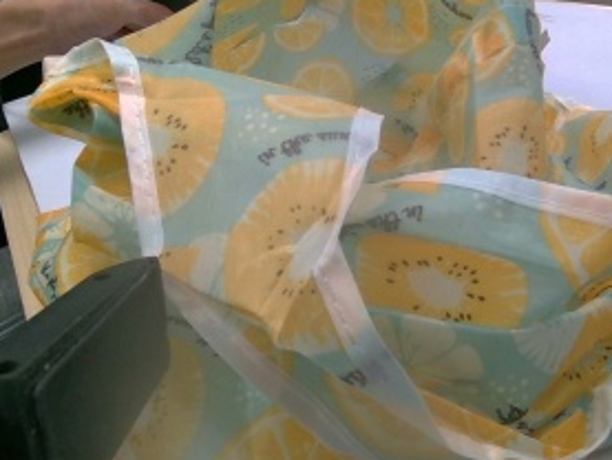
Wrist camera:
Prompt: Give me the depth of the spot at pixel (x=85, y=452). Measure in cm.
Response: I'd estimate 6.6 centimeters.

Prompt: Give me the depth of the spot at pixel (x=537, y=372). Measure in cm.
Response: I'd estimate 12.9 centimeters.

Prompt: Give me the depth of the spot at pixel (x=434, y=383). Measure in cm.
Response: I'd estimate 13.4 centimeters.

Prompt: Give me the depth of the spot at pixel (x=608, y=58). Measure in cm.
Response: I'd estimate 34.3 centimeters.

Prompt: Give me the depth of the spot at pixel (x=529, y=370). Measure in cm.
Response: I'd estimate 12.9 centimeters.

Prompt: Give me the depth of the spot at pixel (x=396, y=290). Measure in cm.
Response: I'd estimate 13.8 centimeters.

